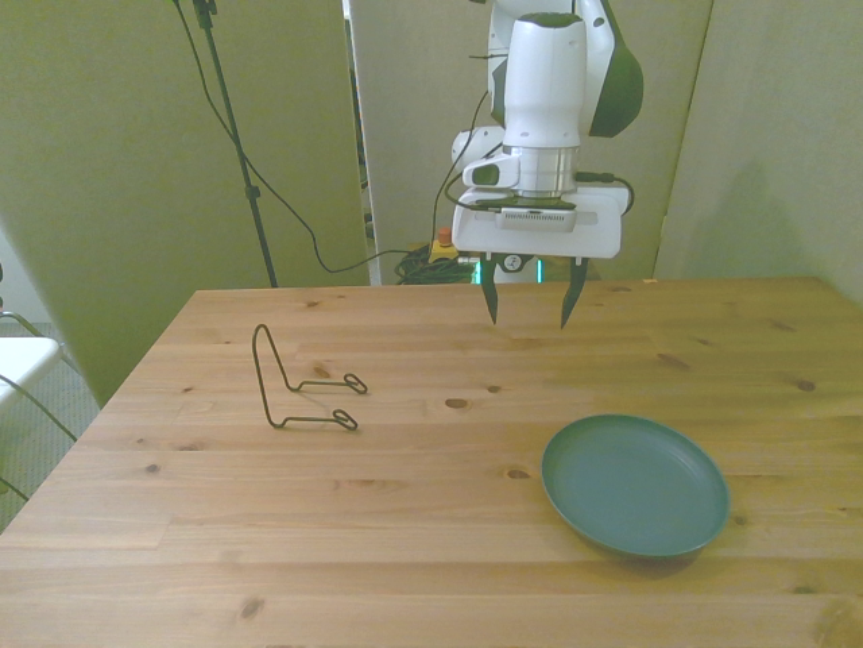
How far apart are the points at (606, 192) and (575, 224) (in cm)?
4.8
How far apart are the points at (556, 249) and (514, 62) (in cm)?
20.6
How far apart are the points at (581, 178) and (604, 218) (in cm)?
5.1
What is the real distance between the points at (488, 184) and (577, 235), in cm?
11.9
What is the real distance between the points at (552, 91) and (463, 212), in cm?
16.1
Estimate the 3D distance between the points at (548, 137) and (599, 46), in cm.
19.6
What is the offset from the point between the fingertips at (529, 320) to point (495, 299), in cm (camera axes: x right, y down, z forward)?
-4.5, -2.7, -1.4
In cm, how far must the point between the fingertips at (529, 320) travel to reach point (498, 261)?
9.2
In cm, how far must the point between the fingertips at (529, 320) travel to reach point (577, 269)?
9.3
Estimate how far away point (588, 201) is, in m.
0.59
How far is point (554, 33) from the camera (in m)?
0.52
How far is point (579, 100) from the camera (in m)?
0.55
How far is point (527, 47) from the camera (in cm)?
53.0
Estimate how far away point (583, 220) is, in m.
0.60
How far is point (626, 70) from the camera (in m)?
0.60
